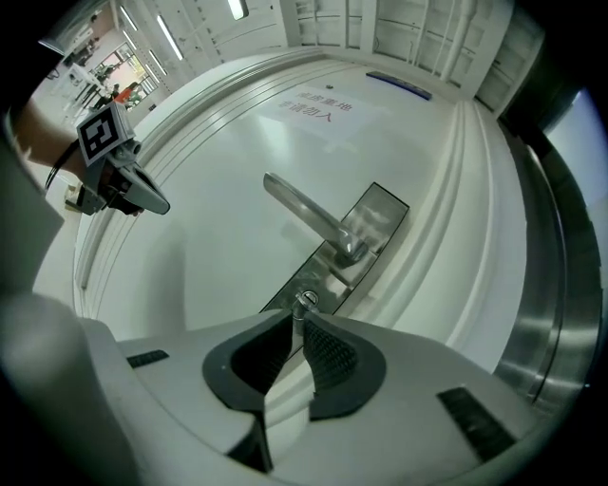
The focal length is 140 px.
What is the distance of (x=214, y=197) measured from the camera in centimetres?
24.0

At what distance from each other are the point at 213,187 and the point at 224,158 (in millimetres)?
81

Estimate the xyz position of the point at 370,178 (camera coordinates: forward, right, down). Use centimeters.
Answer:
(21.4, 11.3, -10.3)

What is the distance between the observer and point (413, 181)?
0.204 metres

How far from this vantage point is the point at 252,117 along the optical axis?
1.015ft

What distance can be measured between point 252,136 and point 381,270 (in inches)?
14.67

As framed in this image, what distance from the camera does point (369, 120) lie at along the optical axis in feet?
0.856

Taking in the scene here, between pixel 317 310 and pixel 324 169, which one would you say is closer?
pixel 317 310

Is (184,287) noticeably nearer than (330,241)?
No

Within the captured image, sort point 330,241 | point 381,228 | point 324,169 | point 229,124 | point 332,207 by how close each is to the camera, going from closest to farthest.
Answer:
point 330,241
point 381,228
point 332,207
point 324,169
point 229,124

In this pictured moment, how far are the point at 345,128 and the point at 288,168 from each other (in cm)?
16.5

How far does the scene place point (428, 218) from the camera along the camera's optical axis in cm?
15.7

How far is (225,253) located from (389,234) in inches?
9.56

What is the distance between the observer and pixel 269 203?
0.221 m

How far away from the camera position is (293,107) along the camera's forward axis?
11.87 inches

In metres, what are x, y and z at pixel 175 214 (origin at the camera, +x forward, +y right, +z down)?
(0.244, -0.272, -0.055)

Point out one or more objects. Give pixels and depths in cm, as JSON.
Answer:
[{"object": "key", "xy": [302, 302], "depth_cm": 16.7}, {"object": "handle", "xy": [305, 214], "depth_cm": 13.7}]

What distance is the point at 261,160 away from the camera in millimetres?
251
